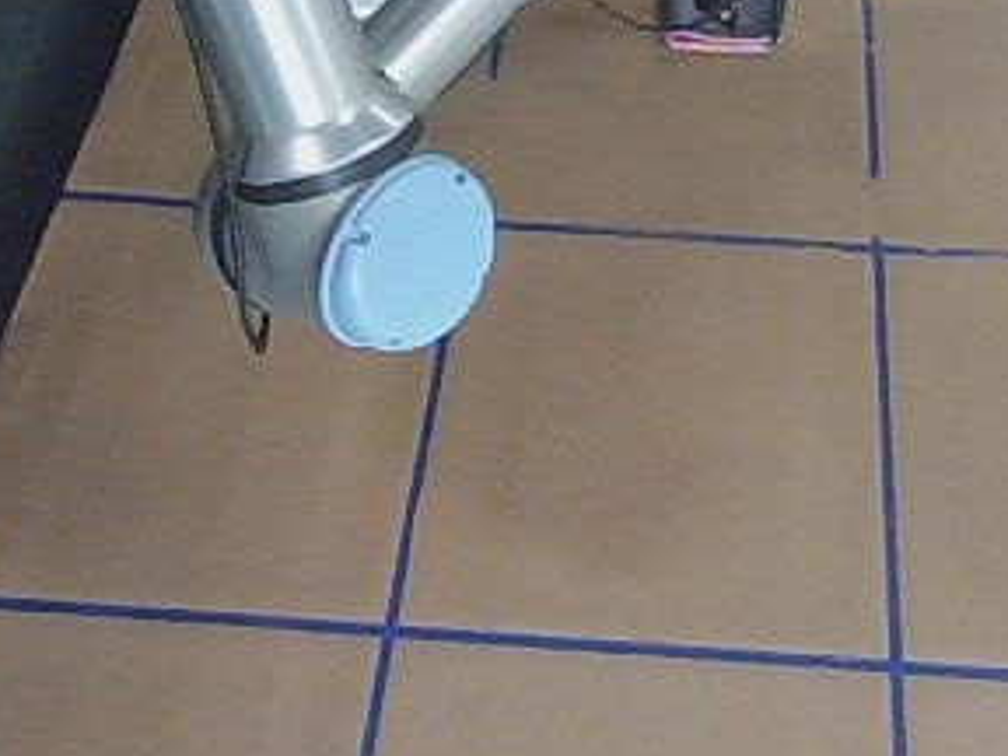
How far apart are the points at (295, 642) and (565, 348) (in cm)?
33.8
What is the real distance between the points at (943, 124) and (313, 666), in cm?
79.7
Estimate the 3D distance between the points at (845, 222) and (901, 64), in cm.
23.1
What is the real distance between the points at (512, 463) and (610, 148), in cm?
35.9
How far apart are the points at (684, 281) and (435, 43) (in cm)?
38.6
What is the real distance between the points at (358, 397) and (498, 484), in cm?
15.5
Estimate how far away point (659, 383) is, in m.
1.151
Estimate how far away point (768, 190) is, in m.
1.272
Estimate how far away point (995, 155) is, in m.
1.302
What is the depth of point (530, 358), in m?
1.162
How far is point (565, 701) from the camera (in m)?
0.988
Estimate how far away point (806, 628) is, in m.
1.024
